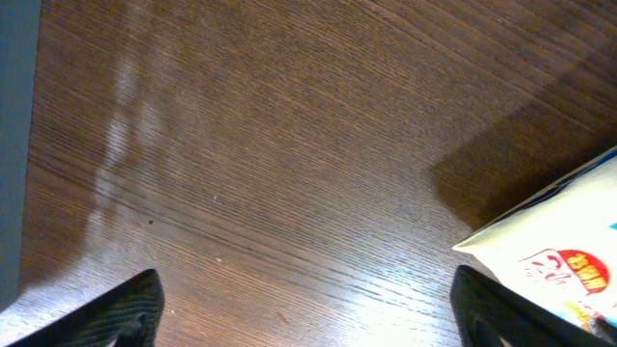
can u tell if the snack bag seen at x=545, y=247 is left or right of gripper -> Right
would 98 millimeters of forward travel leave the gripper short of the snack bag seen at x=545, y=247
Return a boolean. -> False
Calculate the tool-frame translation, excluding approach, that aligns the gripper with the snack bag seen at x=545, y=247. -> Right 123 millimeters, down 33 millimeters
